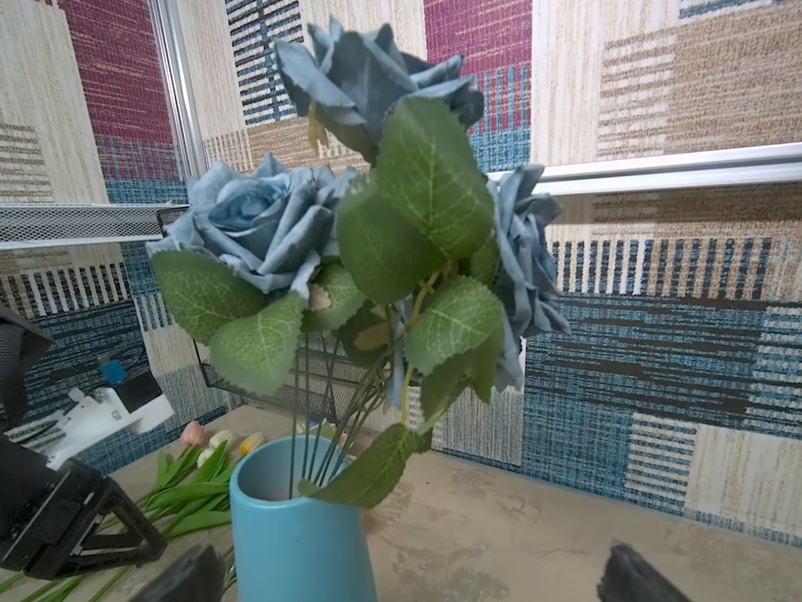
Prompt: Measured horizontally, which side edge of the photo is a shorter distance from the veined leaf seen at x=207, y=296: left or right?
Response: left

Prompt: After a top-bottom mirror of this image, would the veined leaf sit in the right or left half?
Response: left

